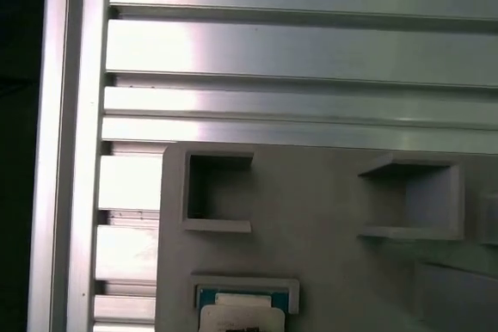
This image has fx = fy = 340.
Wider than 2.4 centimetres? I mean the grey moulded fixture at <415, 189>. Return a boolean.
true

